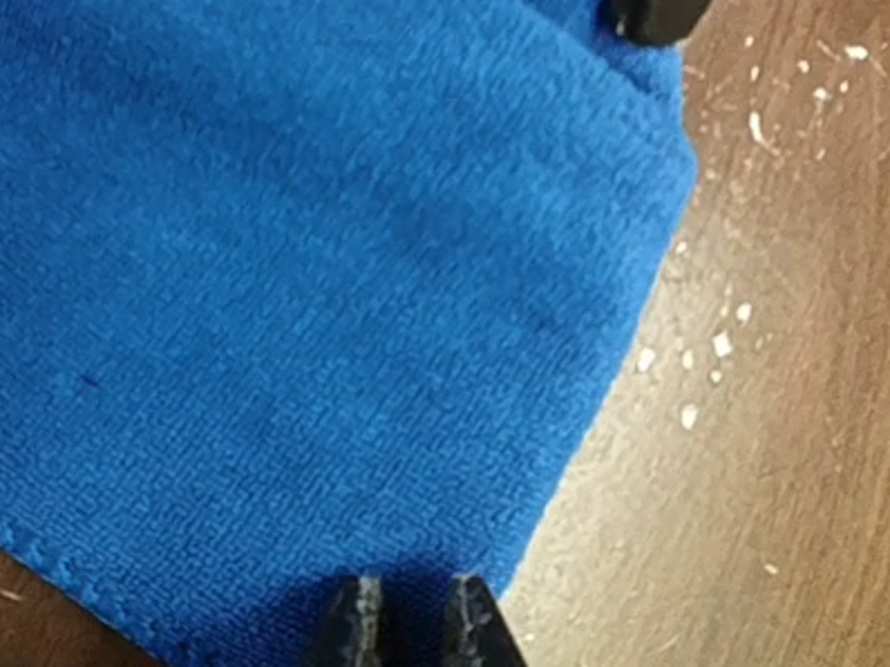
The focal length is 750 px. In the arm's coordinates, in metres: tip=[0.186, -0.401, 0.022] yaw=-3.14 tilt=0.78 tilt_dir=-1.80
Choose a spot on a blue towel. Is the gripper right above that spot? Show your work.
Blue towel: pixel (188, 175)
Where the gripper would land: (411, 612)
Error right in the picture ≈ -0.033 m
Error up in the picture ≈ 0.057 m
Picture right, in the arm's axes = (cos(yaw), sin(yaw)) = (cos(-3.14), sin(-3.14)) = (-1.000, -0.002)
Picture up, in the arm's axes = (-sin(yaw), cos(yaw)) = (0.002, -1.000)
Move = error right · picture right + error up · picture up = -0.033 · (-1.000, -0.002) + 0.057 · (0.002, -1.000) = (0.033, -0.057) m
New position = tip + move = (0.186, -0.401) + (0.033, -0.057) = (0.219, -0.458) m
Length of the move = √(0.033² + (-0.057)²) = 0.066 m
Lined up (within 0.02 m)? 0.066 ≥ 0.02, so no
